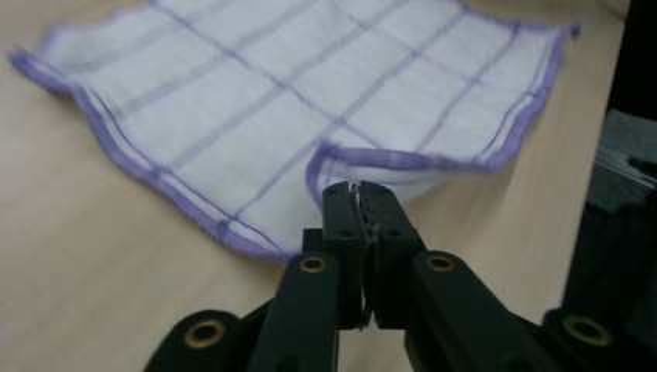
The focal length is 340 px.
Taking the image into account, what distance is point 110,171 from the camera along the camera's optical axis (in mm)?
154

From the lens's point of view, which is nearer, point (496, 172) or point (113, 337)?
point (113, 337)

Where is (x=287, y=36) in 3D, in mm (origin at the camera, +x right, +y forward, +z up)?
(-29, 234, 105)

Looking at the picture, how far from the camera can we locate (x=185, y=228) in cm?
14.3

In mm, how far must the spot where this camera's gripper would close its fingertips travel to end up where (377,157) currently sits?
61

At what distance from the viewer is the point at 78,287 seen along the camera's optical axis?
123 mm

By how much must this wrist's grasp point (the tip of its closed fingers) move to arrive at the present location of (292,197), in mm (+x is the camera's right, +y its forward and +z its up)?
(-27, 45, 2)

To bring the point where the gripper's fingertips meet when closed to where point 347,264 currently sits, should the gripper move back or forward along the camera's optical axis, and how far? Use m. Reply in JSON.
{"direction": "back", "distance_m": 0.036}

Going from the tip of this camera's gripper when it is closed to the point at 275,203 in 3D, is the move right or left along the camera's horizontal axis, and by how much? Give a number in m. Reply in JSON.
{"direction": "left", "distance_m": 0.034}

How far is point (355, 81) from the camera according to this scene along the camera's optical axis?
0.21 meters

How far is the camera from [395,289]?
0.254ft

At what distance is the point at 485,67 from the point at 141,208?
0.24 metres

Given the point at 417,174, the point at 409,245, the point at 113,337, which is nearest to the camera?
the point at 409,245

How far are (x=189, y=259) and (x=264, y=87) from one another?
0.11 meters

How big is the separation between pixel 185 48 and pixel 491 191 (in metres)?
0.20

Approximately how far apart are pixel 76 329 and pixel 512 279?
17.2 cm

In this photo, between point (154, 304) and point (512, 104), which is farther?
point (512, 104)

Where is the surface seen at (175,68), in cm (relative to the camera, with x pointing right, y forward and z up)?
(-9.1, 20.1, 7.0)

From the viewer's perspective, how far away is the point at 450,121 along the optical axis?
201mm

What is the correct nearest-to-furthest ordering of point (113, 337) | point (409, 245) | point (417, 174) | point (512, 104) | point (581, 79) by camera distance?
point (409, 245)
point (113, 337)
point (417, 174)
point (512, 104)
point (581, 79)

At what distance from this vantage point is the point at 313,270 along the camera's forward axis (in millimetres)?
69

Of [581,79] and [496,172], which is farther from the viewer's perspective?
[581,79]

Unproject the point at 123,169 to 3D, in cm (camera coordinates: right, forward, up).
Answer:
(-9.6, 15.6, 0.8)

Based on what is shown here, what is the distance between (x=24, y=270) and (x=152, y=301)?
0.05 metres

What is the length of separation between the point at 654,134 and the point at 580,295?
141.1 centimetres

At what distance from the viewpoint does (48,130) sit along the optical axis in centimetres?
16.3

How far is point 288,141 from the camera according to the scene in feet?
0.58
